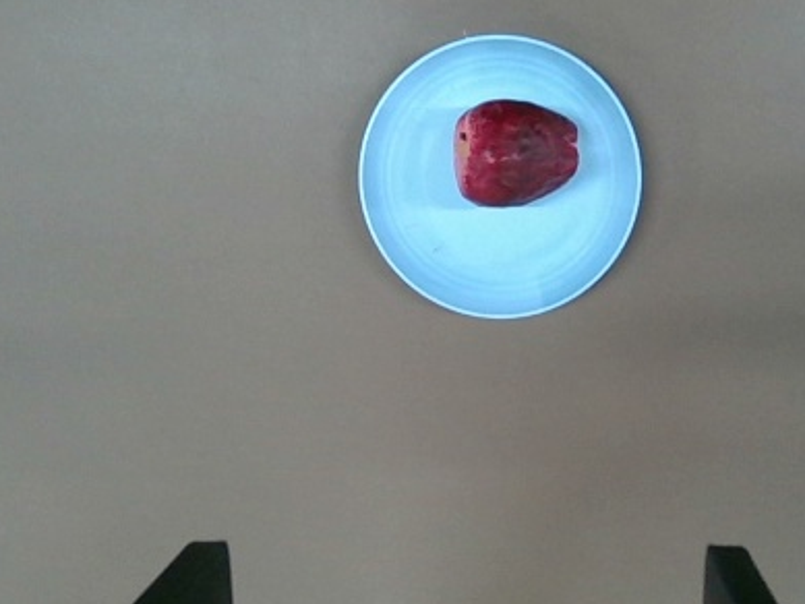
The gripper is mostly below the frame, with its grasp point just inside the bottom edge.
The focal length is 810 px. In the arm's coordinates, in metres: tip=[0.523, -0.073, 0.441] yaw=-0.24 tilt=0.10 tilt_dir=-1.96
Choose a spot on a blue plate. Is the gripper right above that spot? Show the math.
Blue plate: pixel (429, 240)
Going straight down, the gripper lands at: (512, 263)
Error right in the picture ≈ -0.061 m
Error up in the picture ≈ 0.017 m
Picture right, in the arm's axes = (cos(yaw), sin(yaw)) = (cos(-0.24), sin(-0.24)) = (0.971, -0.238)
Picture up, in the arm's axes = (-sin(yaw), cos(yaw)) = (0.238, 0.971)
Move = error right * picture right + error up * picture up = -0.061 * (0.971, -0.238) + 0.017 * (0.238, 0.971) = (-0.055, 0.031) m
Goal = tip + move = (0.523, -0.073) + (-0.055, 0.031) = (0.468, -0.042) m
Length of the move = sqrt((-0.055)^2 + 0.031^2) = 0.063 m
Lined up (within 0.02 m)? 0.063 >= 0.02, so no
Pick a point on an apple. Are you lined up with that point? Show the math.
Apple: pixel (512, 152)
Going straight down, the gripper lands at: (512, 263)
Error right in the picture ≈ 0.004 m
Error up in the picture ≈ 0.082 m
Picture right, in the arm's axes = (cos(yaw), sin(yaw)) = (cos(-0.24), sin(-0.24)) = (0.971, -0.238)
Picture up, in the arm's axes = (-sin(yaw), cos(yaw)) = (0.238, 0.971)
Move = error right * picture right + error up * picture up = 0.004 * (0.971, -0.238) + 0.082 * (0.238, 0.971) = (0.023, 0.079) m
Goal = tip + move = (0.523, -0.073) + (0.023, 0.079) = (0.546, 0.006) m
Length of the move = sqrt(0.023^2 + 0.079^2) = 0.082 m
Lined up (within 0.02 m)? 0.082 >= 0.02, so no
